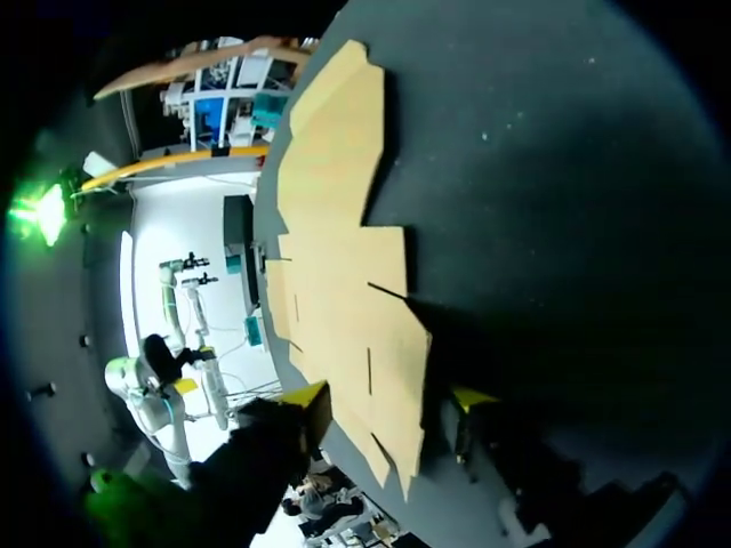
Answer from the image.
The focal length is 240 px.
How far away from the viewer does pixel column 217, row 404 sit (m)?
1.235 metres

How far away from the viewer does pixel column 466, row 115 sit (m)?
0.080 metres

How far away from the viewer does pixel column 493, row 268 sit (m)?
0.087 metres

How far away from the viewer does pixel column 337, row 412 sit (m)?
0.266 metres

